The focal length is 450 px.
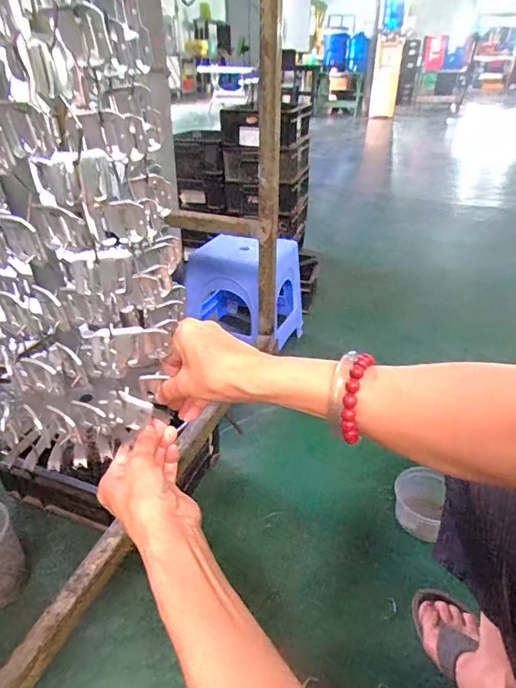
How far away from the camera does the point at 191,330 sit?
36.8 centimetres

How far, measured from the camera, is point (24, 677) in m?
0.470

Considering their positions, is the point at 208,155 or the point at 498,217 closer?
the point at 208,155

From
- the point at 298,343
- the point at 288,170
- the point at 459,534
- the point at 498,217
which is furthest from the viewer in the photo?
the point at 498,217

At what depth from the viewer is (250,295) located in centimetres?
107.6

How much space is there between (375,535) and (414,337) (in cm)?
90.8

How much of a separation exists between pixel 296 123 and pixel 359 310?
696 mm

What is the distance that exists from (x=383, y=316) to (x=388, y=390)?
4.173ft

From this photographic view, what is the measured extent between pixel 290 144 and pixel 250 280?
718 millimetres

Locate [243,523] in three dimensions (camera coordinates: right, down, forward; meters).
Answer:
(-0.026, 0.312, 0.783)

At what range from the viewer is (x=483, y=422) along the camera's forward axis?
0.258m

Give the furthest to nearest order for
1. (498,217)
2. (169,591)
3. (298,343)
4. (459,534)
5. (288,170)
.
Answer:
(498,217) → (288,170) → (298,343) → (459,534) → (169,591)

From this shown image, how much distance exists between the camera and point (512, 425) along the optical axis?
0.829ft

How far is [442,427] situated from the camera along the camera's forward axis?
0.882ft

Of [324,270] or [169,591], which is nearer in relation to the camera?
[169,591]

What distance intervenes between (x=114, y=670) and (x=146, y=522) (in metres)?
0.428

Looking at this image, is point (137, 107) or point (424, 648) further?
point (424, 648)

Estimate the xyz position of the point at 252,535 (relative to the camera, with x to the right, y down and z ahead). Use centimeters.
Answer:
(-1.0, 32.9, 77.5)

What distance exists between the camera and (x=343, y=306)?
57.57 inches

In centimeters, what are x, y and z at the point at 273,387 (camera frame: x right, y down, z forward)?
(1.1, 3.1, 32.1)

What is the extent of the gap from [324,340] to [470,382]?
46.87 inches

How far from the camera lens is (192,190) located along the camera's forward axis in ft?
5.307

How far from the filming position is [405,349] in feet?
4.976
